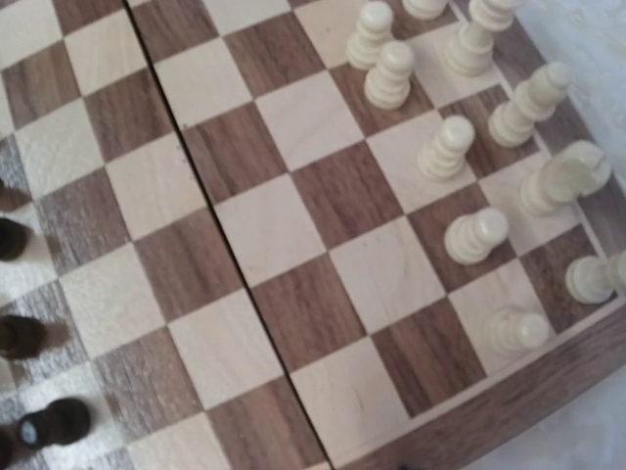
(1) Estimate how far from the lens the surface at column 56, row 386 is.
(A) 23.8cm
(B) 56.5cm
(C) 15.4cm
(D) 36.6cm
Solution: (C)
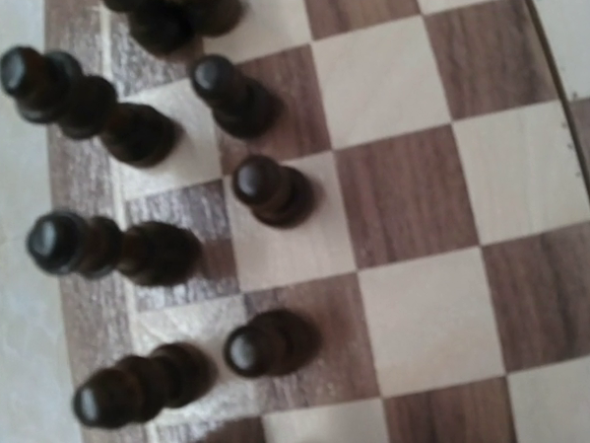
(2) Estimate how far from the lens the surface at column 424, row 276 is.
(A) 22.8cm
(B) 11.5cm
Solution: (B)
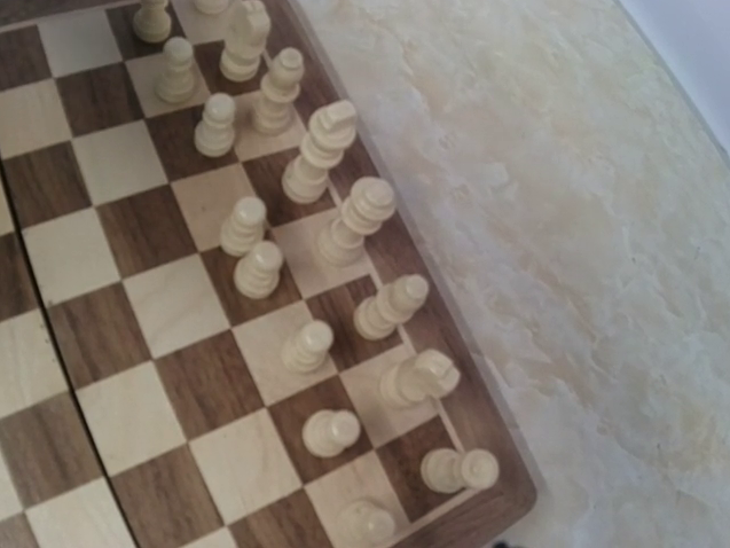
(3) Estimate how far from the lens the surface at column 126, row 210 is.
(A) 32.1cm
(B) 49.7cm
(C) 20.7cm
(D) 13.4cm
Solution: (C)
